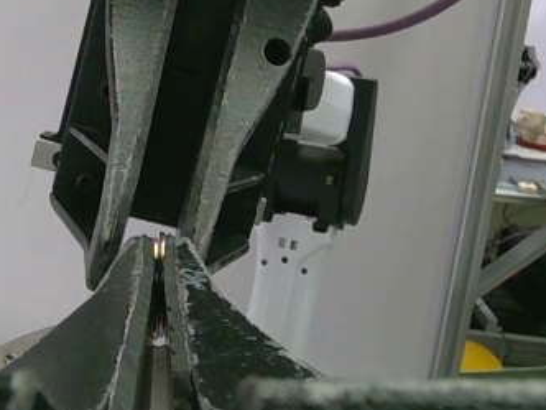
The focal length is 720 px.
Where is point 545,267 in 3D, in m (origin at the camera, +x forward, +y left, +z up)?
(2.663, -0.937, -0.214)

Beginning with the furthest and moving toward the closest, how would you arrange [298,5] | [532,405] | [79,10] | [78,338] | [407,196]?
[407,196], [79,10], [298,5], [78,338], [532,405]

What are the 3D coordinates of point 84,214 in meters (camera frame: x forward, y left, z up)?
(0.213, 0.058, -0.003)

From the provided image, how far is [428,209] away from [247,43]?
28.03 inches

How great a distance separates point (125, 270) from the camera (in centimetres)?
11.8

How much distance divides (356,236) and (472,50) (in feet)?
0.831

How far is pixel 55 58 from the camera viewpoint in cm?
79.8

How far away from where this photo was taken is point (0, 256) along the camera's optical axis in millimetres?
865

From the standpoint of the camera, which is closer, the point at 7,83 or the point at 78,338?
the point at 78,338

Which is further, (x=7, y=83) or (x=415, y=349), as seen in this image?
(x=415, y=349)

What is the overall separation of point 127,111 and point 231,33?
0.046 metres

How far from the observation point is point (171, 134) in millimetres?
228

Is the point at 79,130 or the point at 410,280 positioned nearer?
the point at 79,130

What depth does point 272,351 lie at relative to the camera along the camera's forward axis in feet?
0.293

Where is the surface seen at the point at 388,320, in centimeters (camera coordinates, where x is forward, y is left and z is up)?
(93.4, -14.1, -14.3)

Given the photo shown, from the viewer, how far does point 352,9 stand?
80.2 cm

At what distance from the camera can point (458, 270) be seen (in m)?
0.908

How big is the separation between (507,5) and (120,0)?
0.693m

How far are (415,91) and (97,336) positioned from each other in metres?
0.789

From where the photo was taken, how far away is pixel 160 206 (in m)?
0.232

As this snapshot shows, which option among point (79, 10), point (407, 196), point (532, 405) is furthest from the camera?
point (407, 196)

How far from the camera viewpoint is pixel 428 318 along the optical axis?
0.936 meters

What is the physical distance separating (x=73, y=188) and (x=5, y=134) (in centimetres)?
66.3
